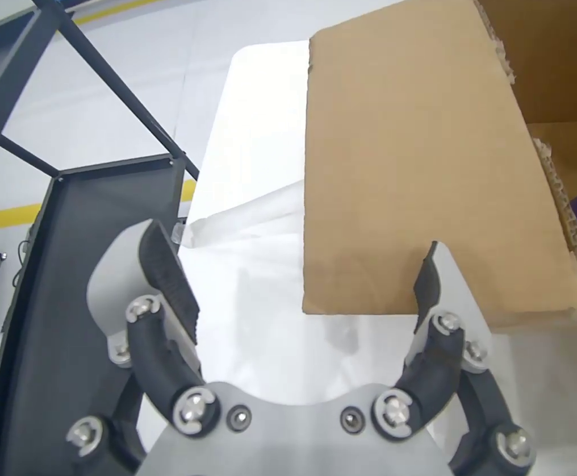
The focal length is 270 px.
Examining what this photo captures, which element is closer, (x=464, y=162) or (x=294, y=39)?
(x=464, y=162)

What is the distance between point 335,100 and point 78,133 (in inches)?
65.41

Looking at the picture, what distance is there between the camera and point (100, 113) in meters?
1.361

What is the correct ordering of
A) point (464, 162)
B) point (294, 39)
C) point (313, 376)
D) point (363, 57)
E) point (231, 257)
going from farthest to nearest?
1. point (294, 39)
2. point (231, 257)
3. point (313, 376)
4. point (363, 57)
5. point (464, 162)

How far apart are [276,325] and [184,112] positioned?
132.8cm

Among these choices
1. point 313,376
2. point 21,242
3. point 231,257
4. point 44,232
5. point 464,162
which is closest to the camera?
point 464,162

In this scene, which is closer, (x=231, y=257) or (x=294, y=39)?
(x=231, y=257)

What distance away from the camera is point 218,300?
297mm

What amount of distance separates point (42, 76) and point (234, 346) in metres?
2.296

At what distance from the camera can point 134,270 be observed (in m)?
0.084

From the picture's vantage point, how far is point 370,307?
0.131m

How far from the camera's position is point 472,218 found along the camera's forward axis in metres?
0.124

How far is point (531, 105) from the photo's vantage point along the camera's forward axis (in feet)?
0.877

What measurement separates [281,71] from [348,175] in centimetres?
33.5

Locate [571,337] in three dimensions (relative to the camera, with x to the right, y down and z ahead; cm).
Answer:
(25.2, 9.0, 22.2)

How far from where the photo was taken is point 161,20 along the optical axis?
1.643 m

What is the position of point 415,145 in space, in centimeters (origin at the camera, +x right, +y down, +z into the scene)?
(7.0, -5.1, 14.6)

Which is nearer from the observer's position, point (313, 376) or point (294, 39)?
point (313, 376)

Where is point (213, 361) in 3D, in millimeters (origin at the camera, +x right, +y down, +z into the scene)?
(-75, 125, 275)

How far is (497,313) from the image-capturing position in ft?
0.369

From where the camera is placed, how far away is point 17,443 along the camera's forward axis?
0.489m

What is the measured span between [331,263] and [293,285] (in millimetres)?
149

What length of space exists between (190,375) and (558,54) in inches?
14.18
